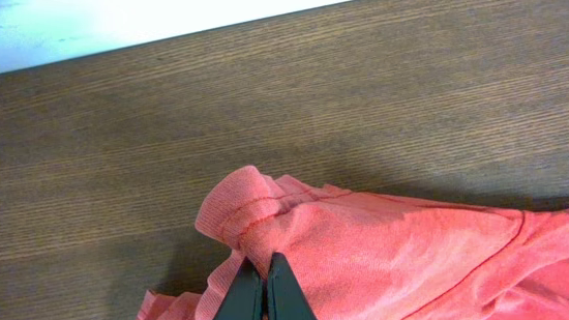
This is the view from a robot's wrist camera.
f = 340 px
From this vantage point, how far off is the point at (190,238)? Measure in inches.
about 9.8 inches
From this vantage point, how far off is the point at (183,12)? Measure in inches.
about 9.4 inches
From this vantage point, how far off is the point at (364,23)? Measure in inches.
about 10.6 inches
